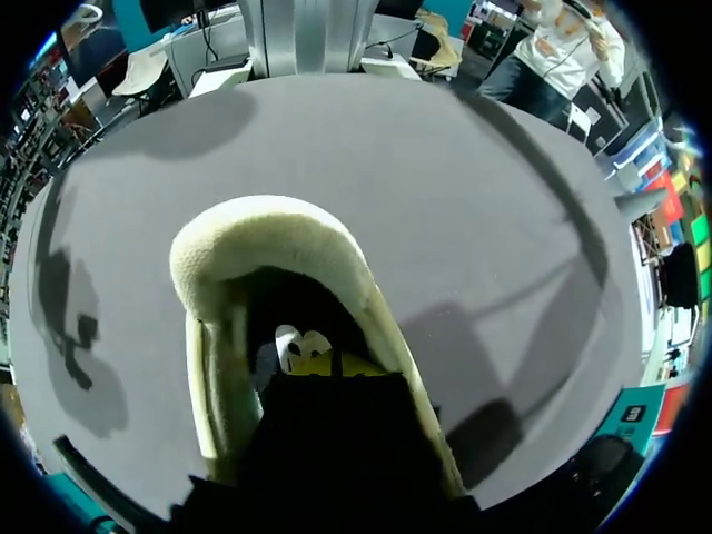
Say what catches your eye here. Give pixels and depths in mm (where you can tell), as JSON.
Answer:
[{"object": "grey tabletop", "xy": [467, 179], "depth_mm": 208}, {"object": "cream shoe", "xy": [279, 238]}]

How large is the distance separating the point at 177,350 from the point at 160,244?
91 mm

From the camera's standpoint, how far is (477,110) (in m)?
0.260

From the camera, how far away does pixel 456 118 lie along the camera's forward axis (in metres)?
0.242

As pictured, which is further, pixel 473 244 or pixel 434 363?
pixel 473 244

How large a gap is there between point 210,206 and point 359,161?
13.6 cm

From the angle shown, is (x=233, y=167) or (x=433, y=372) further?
(x=233, y=167)

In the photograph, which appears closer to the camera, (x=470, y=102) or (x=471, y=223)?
(x=471, y=223)

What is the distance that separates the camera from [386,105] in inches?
9.04

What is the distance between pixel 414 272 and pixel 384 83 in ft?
0.858

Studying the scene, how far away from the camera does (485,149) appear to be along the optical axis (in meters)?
0.230

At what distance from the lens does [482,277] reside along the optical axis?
0.178m

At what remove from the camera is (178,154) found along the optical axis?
0.601 feet

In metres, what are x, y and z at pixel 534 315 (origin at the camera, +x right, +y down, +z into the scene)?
(0.183, 0.048, 0.173)

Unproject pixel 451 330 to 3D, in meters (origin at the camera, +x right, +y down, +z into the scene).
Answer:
(0.078, 0.049, 0.161)

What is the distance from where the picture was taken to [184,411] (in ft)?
0.394

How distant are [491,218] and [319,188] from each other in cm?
16.5

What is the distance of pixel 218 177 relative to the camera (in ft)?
0.587
